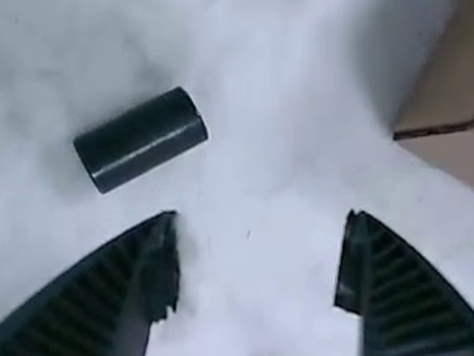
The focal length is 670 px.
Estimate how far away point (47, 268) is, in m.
0.191
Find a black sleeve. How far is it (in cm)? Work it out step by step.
Location: (141, 141)
Edge pixels: (86, 168), (196, 111)
Size in the image = √((196 - 86)² + (168 - 111)²) = 124 px
Physical size ≈ 3.3 cm
Distance = focal length · physical size / size in the image = 670 · 3.3 / 124 = 17.8 cm
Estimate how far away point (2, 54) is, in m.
0.194
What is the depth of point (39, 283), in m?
0.191
